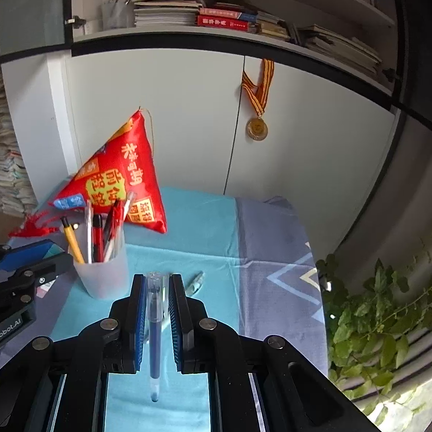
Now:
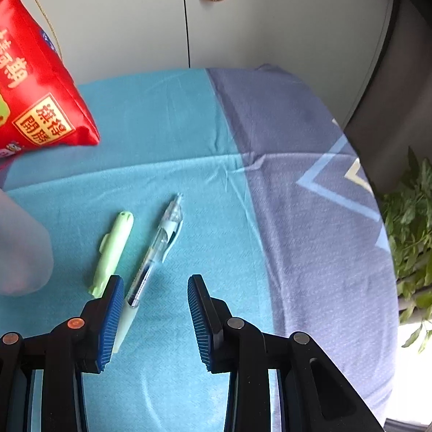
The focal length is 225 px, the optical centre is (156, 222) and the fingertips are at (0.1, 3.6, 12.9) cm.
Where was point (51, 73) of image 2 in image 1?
[153, 184]
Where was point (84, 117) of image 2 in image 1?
[162, 216]
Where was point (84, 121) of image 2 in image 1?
[162, 218]
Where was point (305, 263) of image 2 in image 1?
[260, 316]
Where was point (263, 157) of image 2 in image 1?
[251, 262]
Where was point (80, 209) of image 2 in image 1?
[151, 266]
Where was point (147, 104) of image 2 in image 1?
[195, 216]
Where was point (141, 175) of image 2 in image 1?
[186, 257]
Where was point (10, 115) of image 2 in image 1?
[125, 199]
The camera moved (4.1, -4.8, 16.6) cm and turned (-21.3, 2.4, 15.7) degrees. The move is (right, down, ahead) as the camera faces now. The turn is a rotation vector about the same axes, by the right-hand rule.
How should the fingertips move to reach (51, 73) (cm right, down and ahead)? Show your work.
Same point in image 1: (153, 184)
Lens distortion: too large to triangulate
Depth by eye ~ 15.9 cm
Right of the camera ~ -9.8 cm
Down from the camera ~ -14.0 cm
Offset = (right, down, depth) - fingertips = (-9.8, -14.0, 15.9) - (0.1, 3.6, 12.9) = (-9.9, -17.6, 3.0) cm
Would the fingertips close on that exact spot? no
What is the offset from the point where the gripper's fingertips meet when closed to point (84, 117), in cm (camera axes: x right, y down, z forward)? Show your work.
Same point in image 1: (162, 216)
Lens distortion: too large to triangulate
Depth by eye ~ 19.3 cm
Right of the camera ~ -7.0 cm
Down from the camera ~ -10.3 cm
Offset = (right, down, depth) - fingertips = (-7.0, -10.3, 19.3) - (0.1, 3.6, 12.9) = (-7.1, -13.9, 6.4) cm
Would the fingertips close on that exact spot? no
